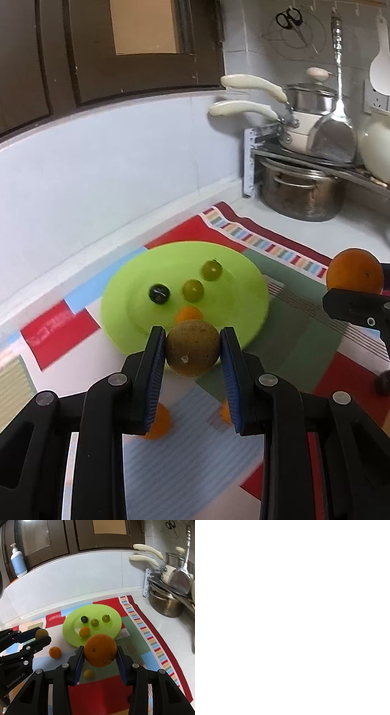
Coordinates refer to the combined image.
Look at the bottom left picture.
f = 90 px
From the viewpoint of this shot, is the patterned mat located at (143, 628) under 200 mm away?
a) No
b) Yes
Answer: a)
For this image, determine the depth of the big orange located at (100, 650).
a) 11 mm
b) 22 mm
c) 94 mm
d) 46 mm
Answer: c)
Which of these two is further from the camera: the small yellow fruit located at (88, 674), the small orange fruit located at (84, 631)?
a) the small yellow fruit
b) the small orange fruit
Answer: b)
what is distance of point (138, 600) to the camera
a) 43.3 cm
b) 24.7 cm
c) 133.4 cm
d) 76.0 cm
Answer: a)
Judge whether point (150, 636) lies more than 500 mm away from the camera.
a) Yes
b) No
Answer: b)
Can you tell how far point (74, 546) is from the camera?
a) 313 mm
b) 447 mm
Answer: a)
